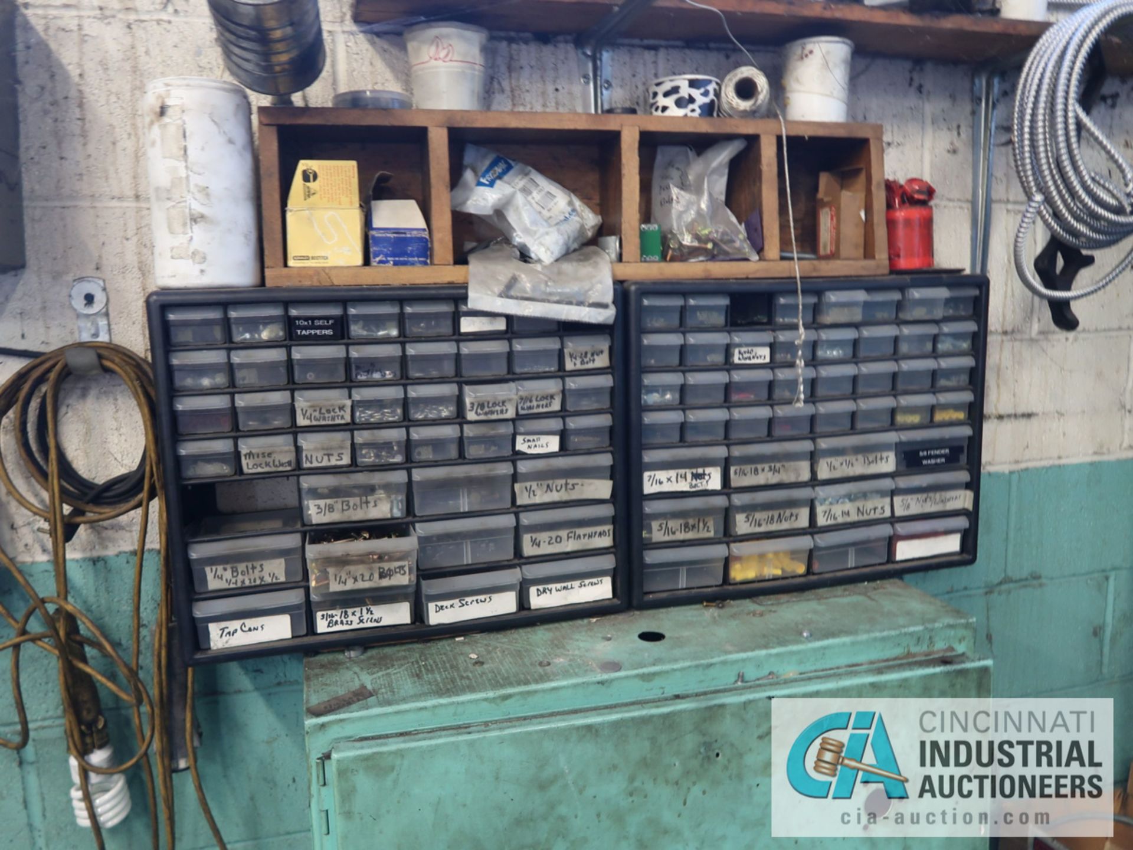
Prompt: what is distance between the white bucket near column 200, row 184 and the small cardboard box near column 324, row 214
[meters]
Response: I'd say 0.129 m.

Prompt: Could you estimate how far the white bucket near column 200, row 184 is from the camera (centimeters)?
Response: Depth: 114.7 cm.

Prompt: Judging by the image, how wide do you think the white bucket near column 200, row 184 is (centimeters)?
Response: Probably around 10.6 cm.

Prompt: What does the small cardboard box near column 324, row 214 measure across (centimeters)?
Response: Something like 8.3 cm.

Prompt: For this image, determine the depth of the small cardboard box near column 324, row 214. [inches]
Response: Close to 46.8 in.

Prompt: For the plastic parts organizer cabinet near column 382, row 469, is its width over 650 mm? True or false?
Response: False.

